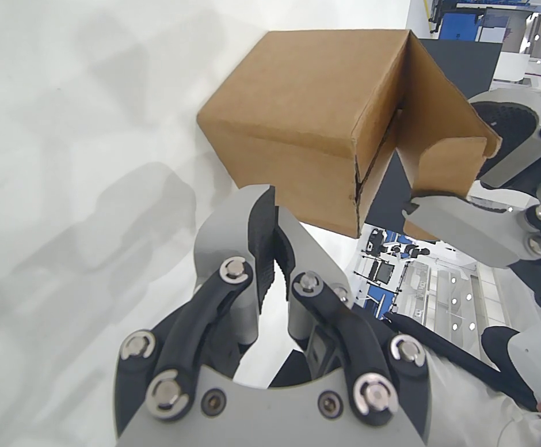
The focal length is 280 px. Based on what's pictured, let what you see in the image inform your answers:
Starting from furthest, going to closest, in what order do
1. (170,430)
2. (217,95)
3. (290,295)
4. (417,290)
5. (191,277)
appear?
(417,290), (191,277), (217,95), (290,295), (170,430)

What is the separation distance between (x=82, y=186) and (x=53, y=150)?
1.5 centimetres

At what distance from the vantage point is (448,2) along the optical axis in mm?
5114

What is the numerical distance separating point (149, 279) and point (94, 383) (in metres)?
0.051

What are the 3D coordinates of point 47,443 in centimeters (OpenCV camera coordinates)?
(-9.3, 9.2, 10.9)

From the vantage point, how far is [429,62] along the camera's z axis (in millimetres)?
120

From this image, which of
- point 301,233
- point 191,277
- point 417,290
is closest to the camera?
point 301,233

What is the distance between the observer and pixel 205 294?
0.077 m

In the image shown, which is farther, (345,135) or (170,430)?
(345,135)

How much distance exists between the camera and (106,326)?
0.121 metres

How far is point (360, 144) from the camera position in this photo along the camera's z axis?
110 mm

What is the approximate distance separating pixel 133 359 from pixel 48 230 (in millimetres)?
55

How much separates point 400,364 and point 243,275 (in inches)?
1.87

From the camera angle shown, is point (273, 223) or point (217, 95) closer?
point (273, 223)

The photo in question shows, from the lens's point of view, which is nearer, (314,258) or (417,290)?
(314,258)

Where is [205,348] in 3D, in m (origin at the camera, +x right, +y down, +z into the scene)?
(-0.016, 0.031, 0.070)

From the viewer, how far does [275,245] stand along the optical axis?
0.366ft

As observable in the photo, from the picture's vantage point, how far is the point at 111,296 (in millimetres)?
119

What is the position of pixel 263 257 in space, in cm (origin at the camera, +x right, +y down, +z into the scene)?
(-0.2, 1.3, 10.5)

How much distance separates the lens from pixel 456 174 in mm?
107

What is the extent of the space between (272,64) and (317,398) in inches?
5.63

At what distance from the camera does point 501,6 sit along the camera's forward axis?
5.055 metres

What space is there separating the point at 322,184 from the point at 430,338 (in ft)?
2.797
